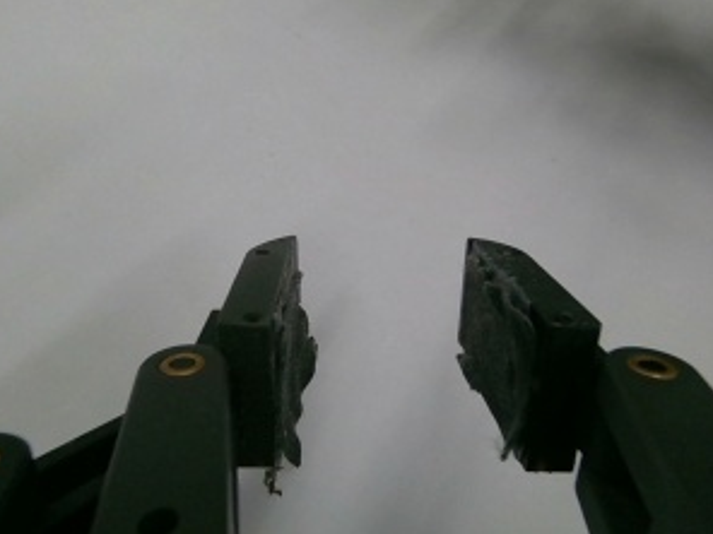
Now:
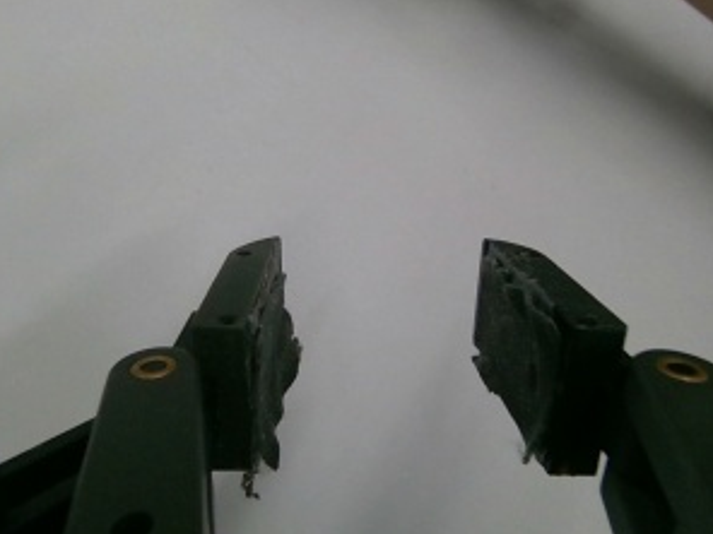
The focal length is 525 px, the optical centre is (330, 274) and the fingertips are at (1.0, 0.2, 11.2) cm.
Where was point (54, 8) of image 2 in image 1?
[103, 8]
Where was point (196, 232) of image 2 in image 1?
[221, 235]
